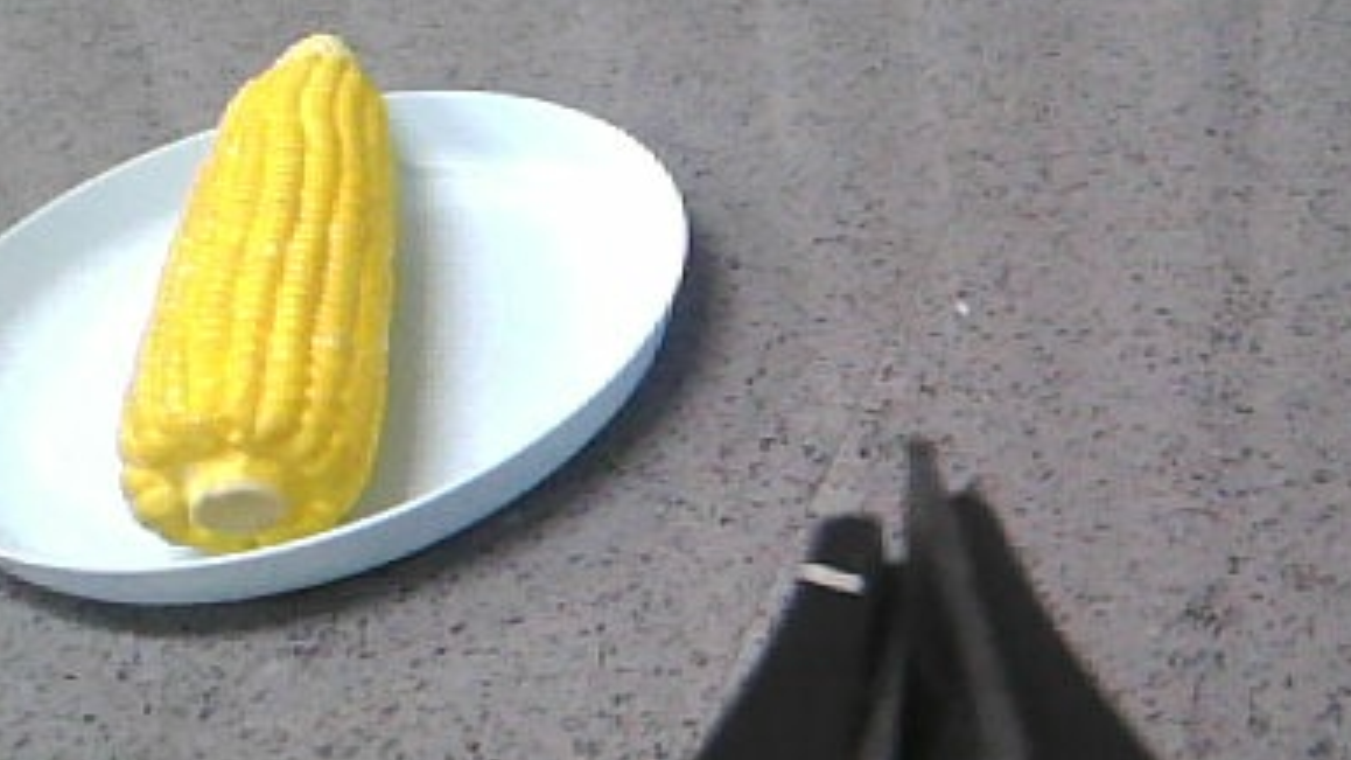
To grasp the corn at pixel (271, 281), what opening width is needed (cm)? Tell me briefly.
Maybe 5.2cm.
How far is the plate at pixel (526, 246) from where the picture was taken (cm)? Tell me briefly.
Depth: 45.2cm.
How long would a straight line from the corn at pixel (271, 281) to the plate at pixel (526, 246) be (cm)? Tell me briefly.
Just about 8.7cm.
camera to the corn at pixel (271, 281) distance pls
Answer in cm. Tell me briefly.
Its depth is about 37.4cm.
